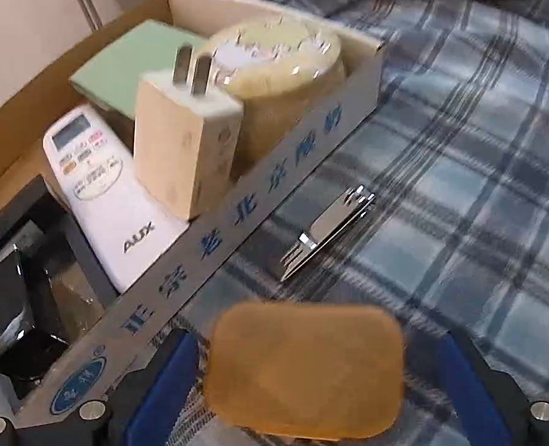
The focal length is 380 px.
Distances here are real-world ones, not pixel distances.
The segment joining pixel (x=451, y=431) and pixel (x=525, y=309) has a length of 5 centimetres.
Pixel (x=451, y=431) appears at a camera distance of 10 centimetres.
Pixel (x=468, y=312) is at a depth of 12 centimetres.
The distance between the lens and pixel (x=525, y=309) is 12 centimetres.
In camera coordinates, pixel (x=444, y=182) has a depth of 16 centimetres.
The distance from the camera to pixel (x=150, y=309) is 13 centimetres.
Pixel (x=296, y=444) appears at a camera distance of 11 centimetres.
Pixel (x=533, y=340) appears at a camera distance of 11 centimetres.
